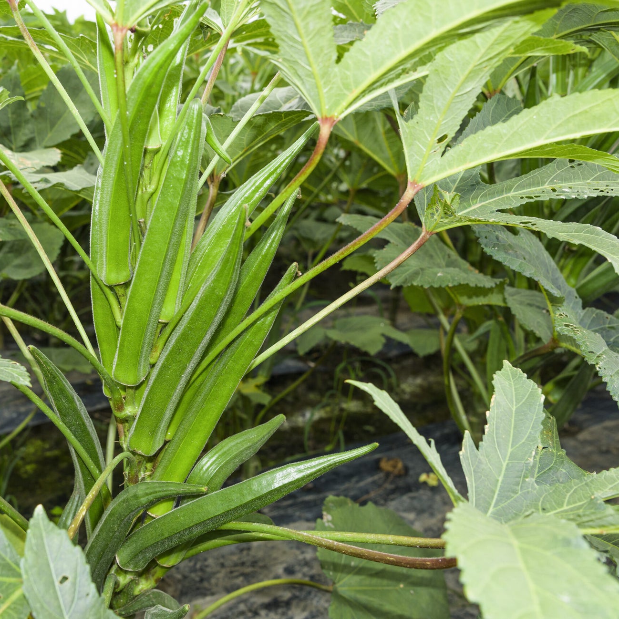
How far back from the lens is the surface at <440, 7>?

30.3 cm

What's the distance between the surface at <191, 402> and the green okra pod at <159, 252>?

10.6 cm

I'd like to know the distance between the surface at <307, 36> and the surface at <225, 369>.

20.5 cm

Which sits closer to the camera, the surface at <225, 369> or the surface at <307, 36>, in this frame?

The surface at <307, 36>

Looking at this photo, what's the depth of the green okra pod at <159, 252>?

38.9 cm

